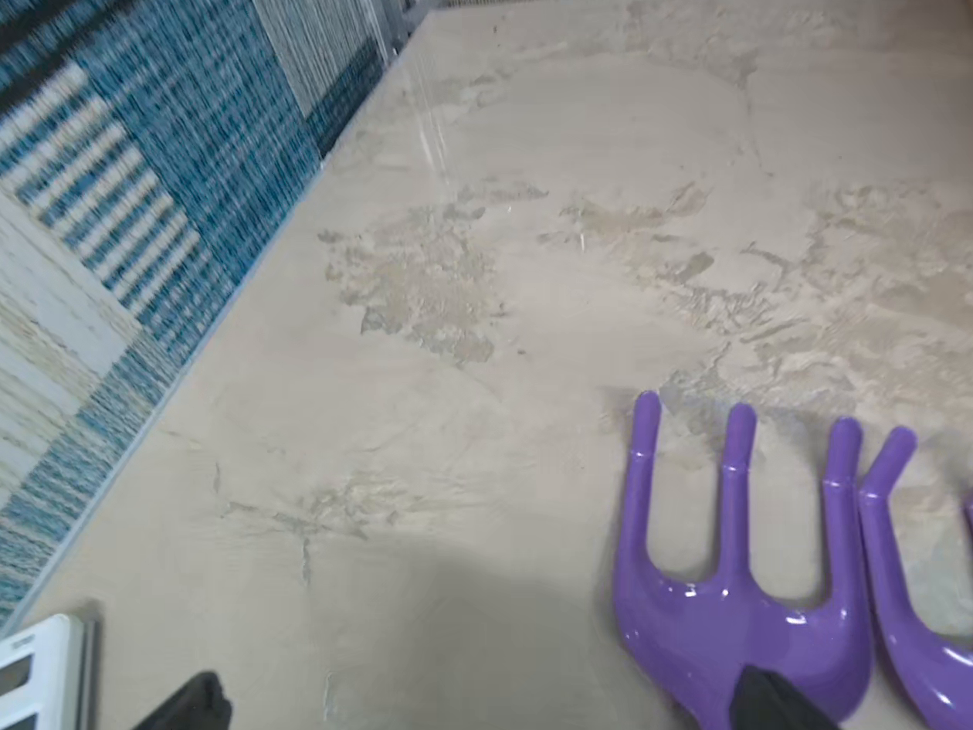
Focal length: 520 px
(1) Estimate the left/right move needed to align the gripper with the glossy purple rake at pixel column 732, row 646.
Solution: Right: 70 millimetres.
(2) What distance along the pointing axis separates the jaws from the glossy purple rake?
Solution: 43 millimetres.
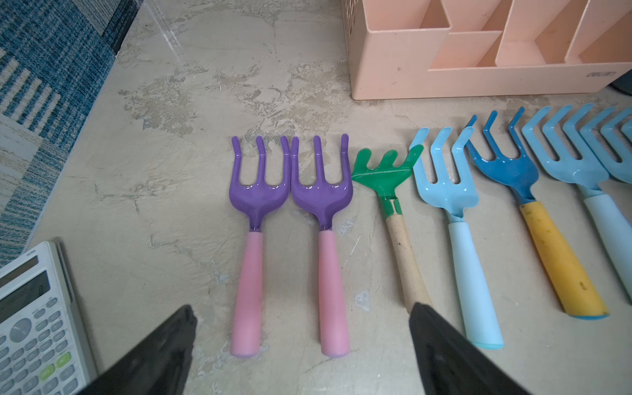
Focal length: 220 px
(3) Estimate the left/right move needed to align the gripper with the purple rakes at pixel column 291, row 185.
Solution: Left: 19 millimetres.
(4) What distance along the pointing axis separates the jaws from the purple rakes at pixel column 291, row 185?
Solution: 178 millimetres.
